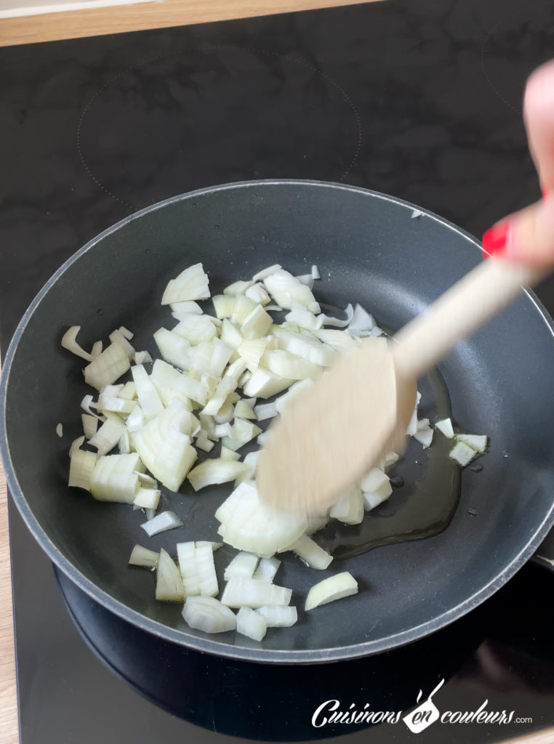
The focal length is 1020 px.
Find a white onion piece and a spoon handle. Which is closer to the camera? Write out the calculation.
White onion piece: at (257, 523), depth ≈ 50.1 cm
Spoon handle: at (460, 313), depth ≈ 43.8 cm
Depths: 43.8 < 50.1
Closer to the camera: spoon handle
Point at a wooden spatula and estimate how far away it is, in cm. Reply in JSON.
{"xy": [373, 394], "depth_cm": 46.3}
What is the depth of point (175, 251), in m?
0.589
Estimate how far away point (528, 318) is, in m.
0.545
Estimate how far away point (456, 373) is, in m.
0.580
